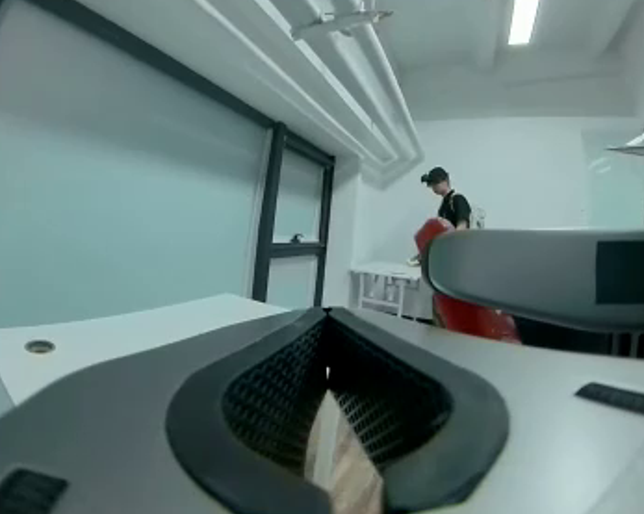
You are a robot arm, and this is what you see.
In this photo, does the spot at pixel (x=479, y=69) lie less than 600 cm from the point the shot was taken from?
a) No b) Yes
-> b
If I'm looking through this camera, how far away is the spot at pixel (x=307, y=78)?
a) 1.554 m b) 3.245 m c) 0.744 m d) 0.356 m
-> a
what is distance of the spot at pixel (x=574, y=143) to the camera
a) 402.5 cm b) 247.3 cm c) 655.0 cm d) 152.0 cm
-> b
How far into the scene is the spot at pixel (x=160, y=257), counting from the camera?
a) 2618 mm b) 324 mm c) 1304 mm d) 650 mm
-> c
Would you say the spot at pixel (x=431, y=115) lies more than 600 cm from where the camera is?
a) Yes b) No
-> b
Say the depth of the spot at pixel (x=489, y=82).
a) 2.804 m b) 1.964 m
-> a
